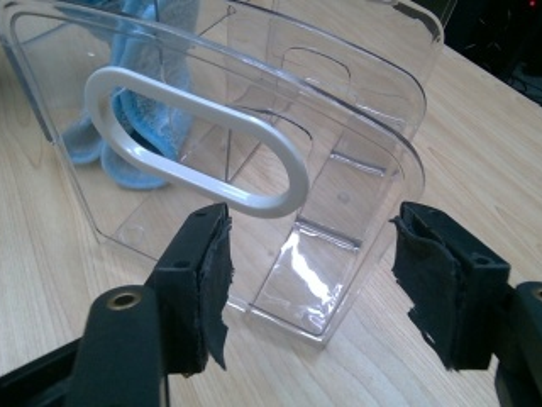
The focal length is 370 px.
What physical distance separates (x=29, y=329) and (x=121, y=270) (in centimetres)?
5.1

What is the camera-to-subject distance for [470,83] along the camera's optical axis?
409 millimetres

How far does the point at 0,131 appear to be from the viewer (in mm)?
276

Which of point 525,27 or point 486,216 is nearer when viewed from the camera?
point 486,216

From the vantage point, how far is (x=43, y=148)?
270 millimetres

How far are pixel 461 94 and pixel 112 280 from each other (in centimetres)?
38.5

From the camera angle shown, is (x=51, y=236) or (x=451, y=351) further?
(x=51, y=236)

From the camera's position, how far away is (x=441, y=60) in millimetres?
438

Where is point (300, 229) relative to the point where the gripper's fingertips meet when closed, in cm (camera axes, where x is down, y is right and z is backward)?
(1.1, 0.8, -13.8)

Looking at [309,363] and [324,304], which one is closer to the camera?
[309,363]

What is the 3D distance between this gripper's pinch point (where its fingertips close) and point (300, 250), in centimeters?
12.9

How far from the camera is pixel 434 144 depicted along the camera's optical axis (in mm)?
328

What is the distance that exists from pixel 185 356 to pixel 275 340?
0.137m

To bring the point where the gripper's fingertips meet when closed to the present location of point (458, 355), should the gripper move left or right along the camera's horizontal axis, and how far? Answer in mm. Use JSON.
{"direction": "right", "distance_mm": 25}

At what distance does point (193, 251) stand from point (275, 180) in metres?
0.202

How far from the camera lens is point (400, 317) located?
216 mm

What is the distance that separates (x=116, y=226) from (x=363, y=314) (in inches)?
6.26

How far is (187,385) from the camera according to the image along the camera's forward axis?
0.181 metres

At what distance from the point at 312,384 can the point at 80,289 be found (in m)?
0.135

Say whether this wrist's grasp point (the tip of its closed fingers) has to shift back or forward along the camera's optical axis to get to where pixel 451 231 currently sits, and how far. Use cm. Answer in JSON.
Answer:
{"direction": "back", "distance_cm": 3.1}

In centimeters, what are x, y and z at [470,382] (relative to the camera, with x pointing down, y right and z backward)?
(9.8, 10.9, -19.6)

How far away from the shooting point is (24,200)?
239 millimetres

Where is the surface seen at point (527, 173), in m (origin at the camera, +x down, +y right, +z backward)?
(-0.026, 0.228, -0.317)

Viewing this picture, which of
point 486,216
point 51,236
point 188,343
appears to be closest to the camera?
point 188,343

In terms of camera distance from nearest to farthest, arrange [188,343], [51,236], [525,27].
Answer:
[188,343] < [51,236] < [525,27]

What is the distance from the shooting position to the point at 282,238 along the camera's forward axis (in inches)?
9.57

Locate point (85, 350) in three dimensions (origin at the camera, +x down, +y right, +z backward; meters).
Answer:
(0.022, -0.028, -0.056)
